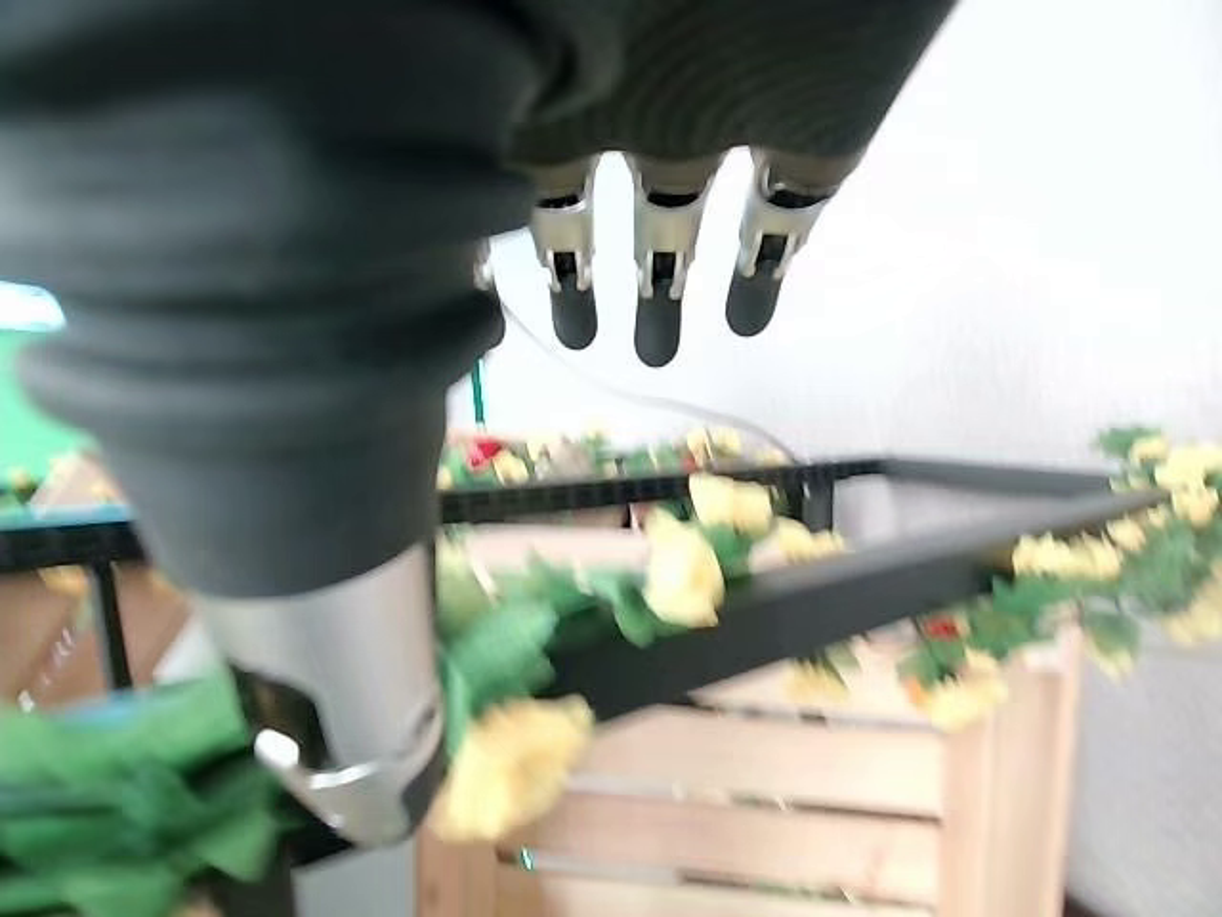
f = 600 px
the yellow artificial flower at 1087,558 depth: 35.5 centimetres.
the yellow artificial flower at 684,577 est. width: 2.6 centimetres.
